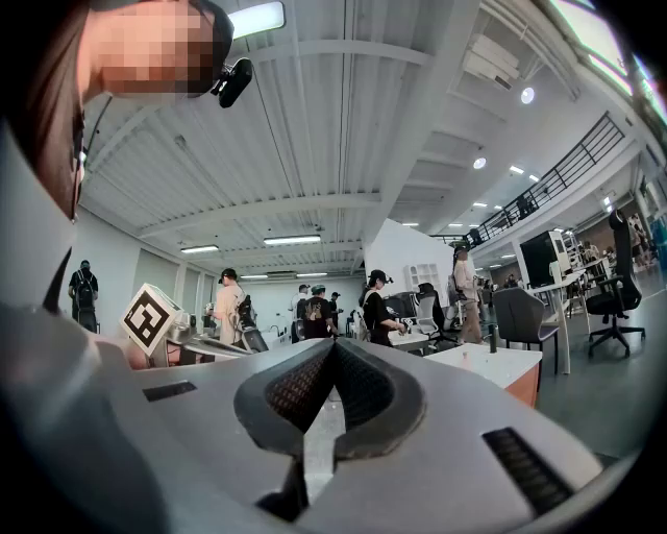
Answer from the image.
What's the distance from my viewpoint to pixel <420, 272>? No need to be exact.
434 cm
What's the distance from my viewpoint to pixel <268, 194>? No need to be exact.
232 cm
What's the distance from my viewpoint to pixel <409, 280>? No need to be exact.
423 cm
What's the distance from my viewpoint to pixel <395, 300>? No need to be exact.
300 cm
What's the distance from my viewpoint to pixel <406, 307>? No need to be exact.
291 cm
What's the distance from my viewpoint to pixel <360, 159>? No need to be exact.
183 cm
